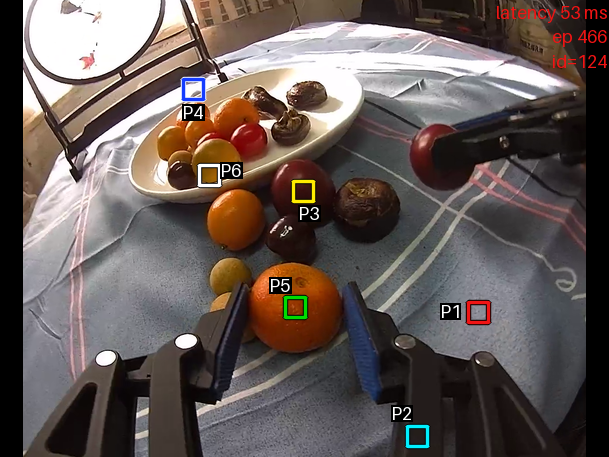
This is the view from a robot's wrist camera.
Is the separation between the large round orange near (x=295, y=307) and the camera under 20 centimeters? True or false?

true

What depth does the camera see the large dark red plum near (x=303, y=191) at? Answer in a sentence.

The camera is 16.3 centimeters from the large dark red plum near (x=303, y=191).

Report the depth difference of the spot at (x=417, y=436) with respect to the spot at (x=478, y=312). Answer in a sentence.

My estimate is -6.8 centimeters.

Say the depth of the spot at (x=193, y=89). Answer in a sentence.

The spot at (x=193, y=89) sits about 50.8 centimeters away.

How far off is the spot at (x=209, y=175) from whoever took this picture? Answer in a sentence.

I'd estimate 20.5 centimeters.

